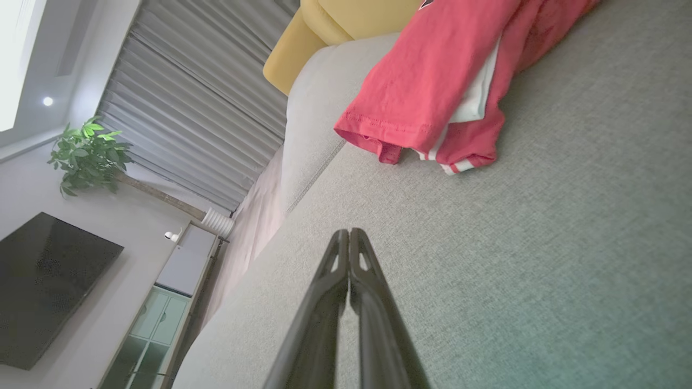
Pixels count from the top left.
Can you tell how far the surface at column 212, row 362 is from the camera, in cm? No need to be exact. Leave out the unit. 39
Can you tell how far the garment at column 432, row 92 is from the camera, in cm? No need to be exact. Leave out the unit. 18
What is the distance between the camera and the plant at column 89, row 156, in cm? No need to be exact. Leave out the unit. 268
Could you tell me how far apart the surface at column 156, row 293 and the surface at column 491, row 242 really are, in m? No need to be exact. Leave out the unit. 2.65
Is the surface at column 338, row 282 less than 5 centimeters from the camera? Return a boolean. False
